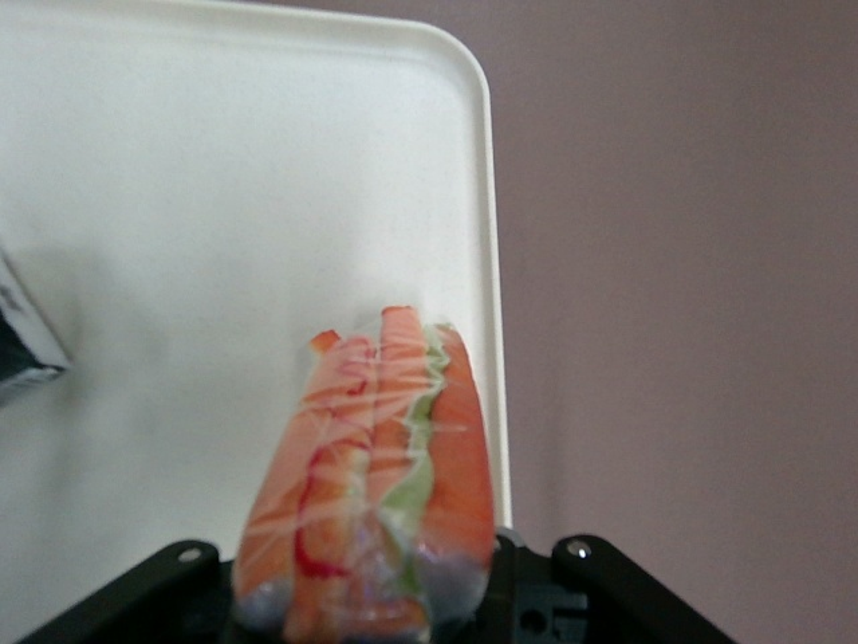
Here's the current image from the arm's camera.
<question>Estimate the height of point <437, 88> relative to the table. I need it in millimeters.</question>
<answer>0 mm</answer>
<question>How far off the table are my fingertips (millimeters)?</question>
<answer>65 mm</answer>
